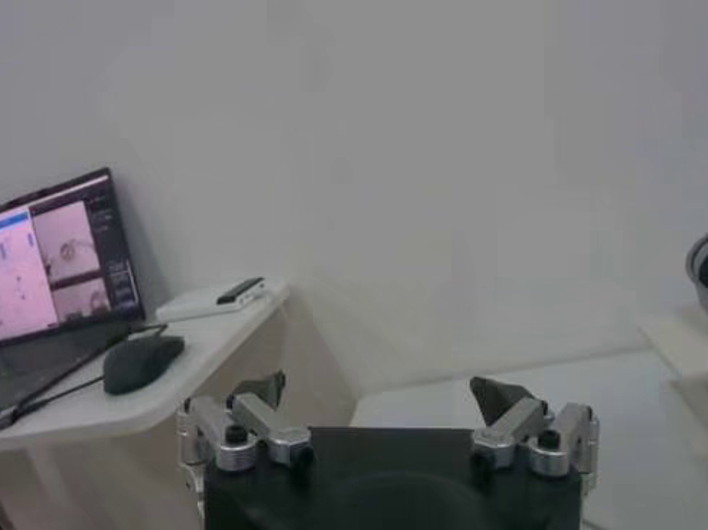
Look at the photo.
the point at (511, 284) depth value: 0.651 meters
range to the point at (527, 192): 0.615 meters
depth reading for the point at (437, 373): 0.712 meters
